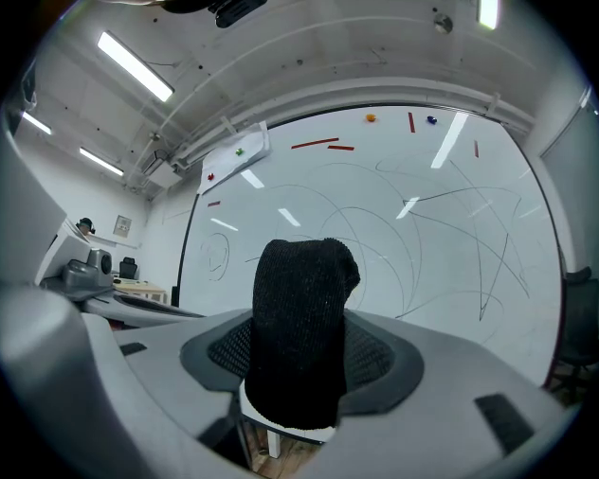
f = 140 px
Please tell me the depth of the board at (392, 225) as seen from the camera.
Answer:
0.225 metres
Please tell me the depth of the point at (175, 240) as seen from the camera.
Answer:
2.150 metres
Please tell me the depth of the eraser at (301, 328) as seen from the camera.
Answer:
0.082 metres
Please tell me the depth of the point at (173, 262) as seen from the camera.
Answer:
1.993 metres
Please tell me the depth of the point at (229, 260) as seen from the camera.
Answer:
0.327 metres
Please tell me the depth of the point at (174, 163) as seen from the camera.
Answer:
2.028 metres
